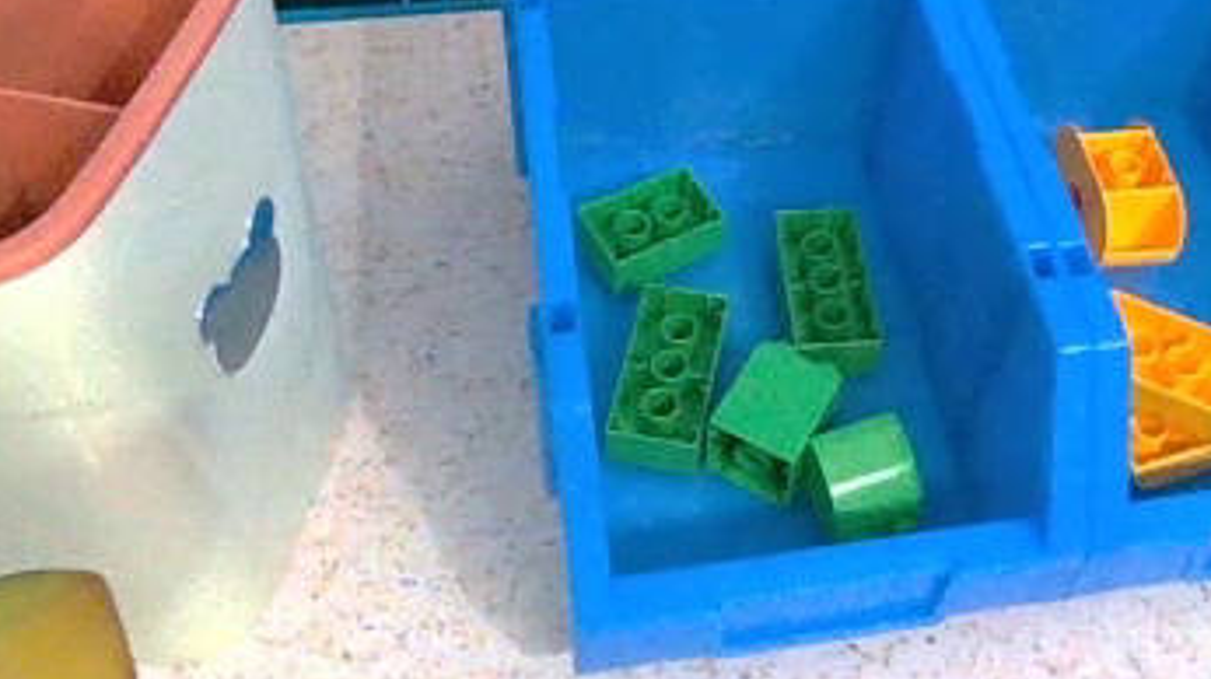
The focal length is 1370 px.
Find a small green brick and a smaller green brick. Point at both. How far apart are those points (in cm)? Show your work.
Small green brick: pixel (866, 488), depth ~ 44.3 cm
Smaller green brick: pixel (782, 397), depth ~ 45.8 cm
Difference across the image ~ 3.8 cm
Depth difference = 45.8 - 44.3 = 1.5 cm
Distance = sqrt(difference across the image**2 + depth difference**2) = sqrt(3.8**2 + 1.5**2) = 4.1 cm
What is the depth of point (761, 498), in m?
0.465
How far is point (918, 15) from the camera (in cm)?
48.8
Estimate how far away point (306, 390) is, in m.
0.428
